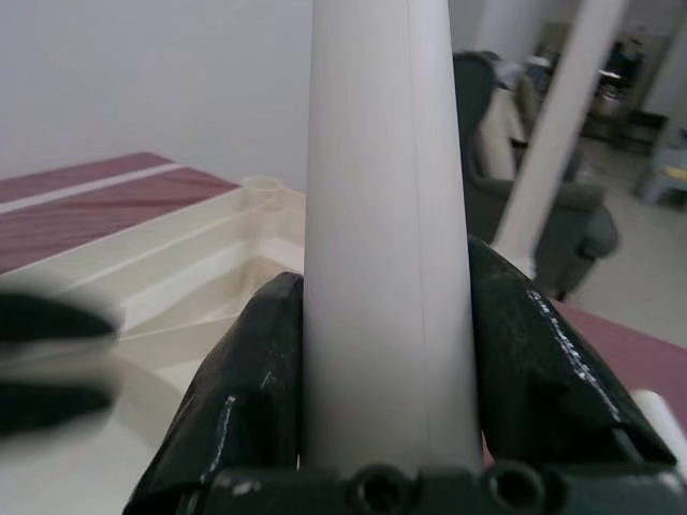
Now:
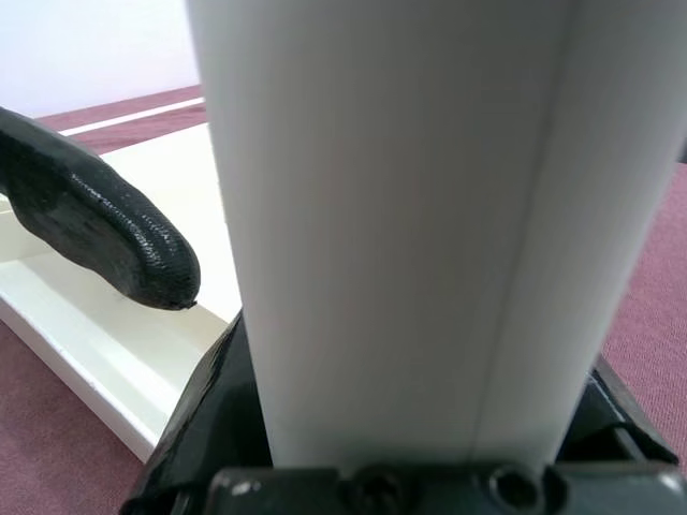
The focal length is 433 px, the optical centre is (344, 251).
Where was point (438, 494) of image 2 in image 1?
on the gripper
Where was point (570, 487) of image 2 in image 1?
on the gripper
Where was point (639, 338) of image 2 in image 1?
out of view
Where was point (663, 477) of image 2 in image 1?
on the gripper
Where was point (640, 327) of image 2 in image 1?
out of view
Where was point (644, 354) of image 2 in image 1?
out of view
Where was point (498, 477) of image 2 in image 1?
on the gripper
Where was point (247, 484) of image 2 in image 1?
on the gripper
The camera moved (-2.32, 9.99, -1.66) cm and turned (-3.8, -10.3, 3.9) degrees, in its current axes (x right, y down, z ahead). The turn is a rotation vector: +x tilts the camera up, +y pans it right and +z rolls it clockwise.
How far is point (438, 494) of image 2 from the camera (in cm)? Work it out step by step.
Match in image 1: it moves with the camera, so can't triangulate
Depth ≈ 5.5 cm
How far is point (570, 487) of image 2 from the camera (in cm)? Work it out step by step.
Match in image 1: it moves with the camera, so can't triangulate
Depth ≈ 5.4 cm
